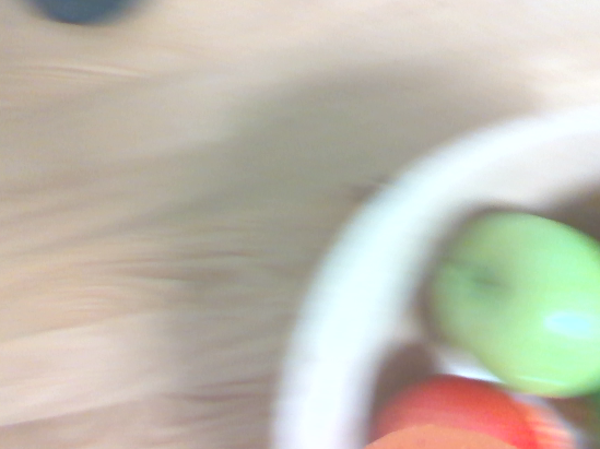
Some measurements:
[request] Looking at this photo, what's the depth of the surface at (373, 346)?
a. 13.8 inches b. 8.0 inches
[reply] a. 13.8 inches
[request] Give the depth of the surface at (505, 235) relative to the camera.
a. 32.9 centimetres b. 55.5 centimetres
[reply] a. 32.9 centimetres
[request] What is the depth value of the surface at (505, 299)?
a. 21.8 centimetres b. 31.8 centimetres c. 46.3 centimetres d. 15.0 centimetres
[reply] b. 31.8 centimetres
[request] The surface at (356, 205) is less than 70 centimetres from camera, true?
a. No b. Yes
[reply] b. Yes
